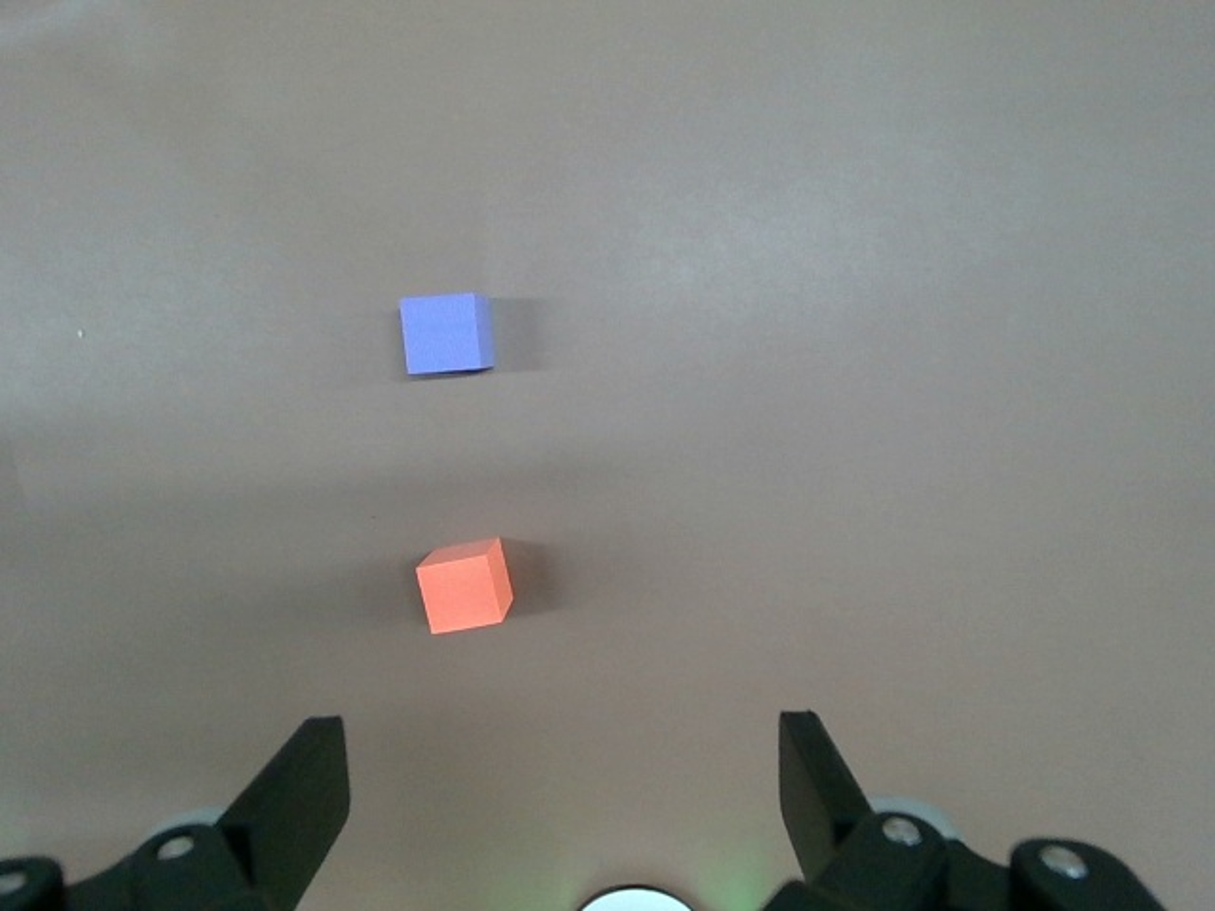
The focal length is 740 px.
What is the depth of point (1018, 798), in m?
0.70
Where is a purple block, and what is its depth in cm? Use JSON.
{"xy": [447, 336], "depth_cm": 58.2}
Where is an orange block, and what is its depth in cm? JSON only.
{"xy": [466, 587], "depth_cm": 61.8}
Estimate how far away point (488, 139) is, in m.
0.62
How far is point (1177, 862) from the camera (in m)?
0.71
